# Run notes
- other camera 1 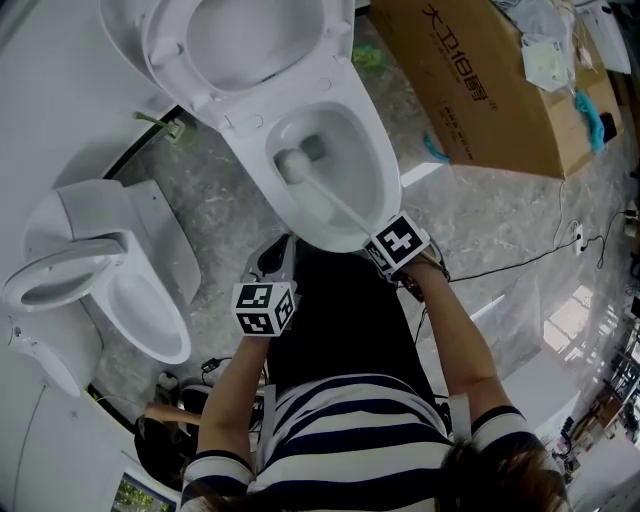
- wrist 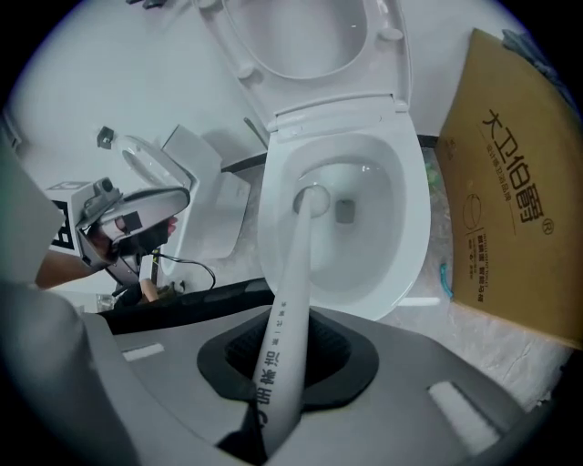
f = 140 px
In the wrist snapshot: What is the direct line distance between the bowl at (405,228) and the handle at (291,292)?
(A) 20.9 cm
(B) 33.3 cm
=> A
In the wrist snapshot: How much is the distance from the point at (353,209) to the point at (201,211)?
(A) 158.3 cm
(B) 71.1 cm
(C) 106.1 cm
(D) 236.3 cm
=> B
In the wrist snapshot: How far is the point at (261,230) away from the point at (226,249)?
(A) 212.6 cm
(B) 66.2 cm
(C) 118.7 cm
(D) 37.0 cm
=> B
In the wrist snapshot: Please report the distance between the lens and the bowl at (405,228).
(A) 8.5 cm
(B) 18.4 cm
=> B
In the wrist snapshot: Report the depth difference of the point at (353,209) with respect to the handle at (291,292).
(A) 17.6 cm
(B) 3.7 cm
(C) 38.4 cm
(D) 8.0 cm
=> C
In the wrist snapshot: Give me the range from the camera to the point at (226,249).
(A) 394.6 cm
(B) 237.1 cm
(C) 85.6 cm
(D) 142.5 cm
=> C
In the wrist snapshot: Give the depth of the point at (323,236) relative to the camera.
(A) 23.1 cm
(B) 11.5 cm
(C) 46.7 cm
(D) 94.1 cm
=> C
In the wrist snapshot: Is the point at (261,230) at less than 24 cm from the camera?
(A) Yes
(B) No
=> B
